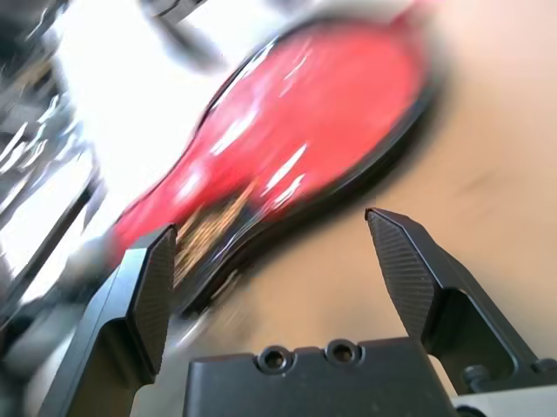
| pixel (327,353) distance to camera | 62 mm |
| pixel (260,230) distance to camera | 234 mm |
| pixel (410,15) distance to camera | 279 mm |
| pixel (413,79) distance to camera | 235 mm |
